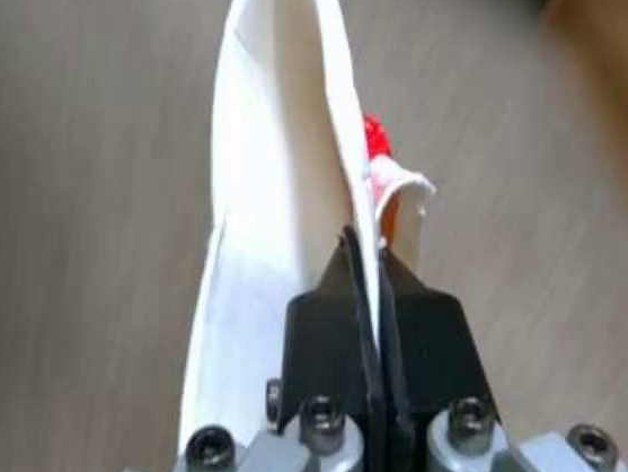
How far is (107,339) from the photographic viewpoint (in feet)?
0.756

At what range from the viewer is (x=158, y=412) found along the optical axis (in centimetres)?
22.3

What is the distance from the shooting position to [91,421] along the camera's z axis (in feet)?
0.686

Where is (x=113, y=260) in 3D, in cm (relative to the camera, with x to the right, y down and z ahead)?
(-9.2, 0.9, 25.3)

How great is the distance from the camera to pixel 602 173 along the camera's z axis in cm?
49.1

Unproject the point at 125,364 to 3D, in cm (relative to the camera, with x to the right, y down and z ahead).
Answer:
(-7.9, 4.0, 22.8)

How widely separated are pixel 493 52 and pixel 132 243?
38.8 centimetres

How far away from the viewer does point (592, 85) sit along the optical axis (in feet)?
1.809

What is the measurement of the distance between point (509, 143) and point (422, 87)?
0.081 meters

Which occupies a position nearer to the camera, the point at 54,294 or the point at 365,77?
the point at 54,294

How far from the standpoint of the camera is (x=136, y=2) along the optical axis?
0.356 meters

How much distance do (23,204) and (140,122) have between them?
77mm

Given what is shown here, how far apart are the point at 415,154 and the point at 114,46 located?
0.199 m

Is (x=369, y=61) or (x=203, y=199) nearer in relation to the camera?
(x=203, y=199)

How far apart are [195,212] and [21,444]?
0.403 feet

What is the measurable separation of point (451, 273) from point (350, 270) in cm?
23.0

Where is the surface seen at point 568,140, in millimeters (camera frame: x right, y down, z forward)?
(230, -64, 496)

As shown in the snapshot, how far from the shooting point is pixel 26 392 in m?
0.205

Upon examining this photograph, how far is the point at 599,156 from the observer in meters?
0.507

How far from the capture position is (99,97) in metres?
0.301
